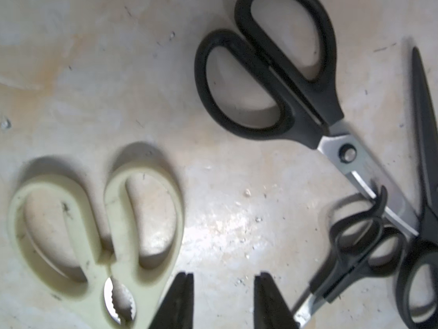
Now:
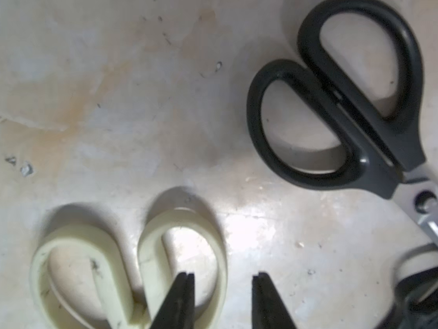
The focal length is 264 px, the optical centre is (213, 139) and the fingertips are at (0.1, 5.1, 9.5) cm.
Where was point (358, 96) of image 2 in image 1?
[284, 61]
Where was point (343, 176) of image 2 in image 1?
[277, 129]
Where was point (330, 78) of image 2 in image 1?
[261, 46]
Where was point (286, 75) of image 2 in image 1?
[223, 41]
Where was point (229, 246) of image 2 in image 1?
[186, 196]
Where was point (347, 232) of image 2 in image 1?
[286, 183]
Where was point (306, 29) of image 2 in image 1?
[240, 4]
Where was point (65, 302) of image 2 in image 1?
[39, 249]
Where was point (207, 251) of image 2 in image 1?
[167, 200]
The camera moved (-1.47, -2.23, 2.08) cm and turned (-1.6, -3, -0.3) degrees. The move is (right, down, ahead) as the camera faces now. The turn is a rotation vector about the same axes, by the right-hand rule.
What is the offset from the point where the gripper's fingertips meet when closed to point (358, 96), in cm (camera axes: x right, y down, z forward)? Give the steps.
Same point in image 1: (284, 61)
Lens distortion: small
Corrected for the turn = (284, 61) rotated by (1.6, 3, 0.3) degrees = (300, 52)
Disparity in x = 300 − 358 = -58 px
Pixels from centre = 300 − 213 = 87 px
Depth = (focal length × move right − pixels from centre × move ahead) ÷ disparity = (264 × (-1.47) − 87 × 2.08) ÷ (-58) = (-388.08 − 180.96) ÷ (-58) = -569.04 ÷ (-58) = 9.8 cm
Right of the camera = (x − centre x) × depth ÷ focal length = (358 − 213) × 9.8 ÷ 264 = 5.4 cm
Down from the camera = (y − centre y) × depth ÷ focal length = (96 − 139) × 9.8 ÷ 264 = -1.6 cm
From the fingertips = (right, down, depth) − fingertips = (5.4, -1.6, 9.8) − (0.1, 5.1, 9.5) = (5.3, -6.7, 0.3) cm
Would closing now pinch that exact spot? no
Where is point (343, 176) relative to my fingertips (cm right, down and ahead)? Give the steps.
Same point in image 1: (277, 129)
Lens distortion: small
Corrected for the turn = (277, 129) rotated by (1.6, 3, 0.3) degrees = (292, 122)
Disparity in y = 122 − 176 = -54 px
Pixels from centre = 122 − 139 = -17 px
Depth = (focal length × move down − pixels from centre × move ahead) ÷ disparity = (264 × (-2.23) − (-17) × 2.08) ÷ (-54) = (-588.72 − (-35.36)) ÷ (-54) = -553.36 ÷ (-54) = 10.2 cm
Right of the camera = (x − centre x) × depth ÷ focal length = (343 − 213) × 10.2 ÷ 264 = 5.0 cm
Down from the camera = (y − centre y) × depth ÷ focal length = (176 − 139) × 10.2 ÷ 264 = 1.4 cm
From the fingertips = (right, down, depth) − fingertips = (5.0, 1.4, 10.2) − (0.1, 5.1, 9.5) = (4.9, -3.7, 0.7) cm
Would closing now pinch that exact spot? no
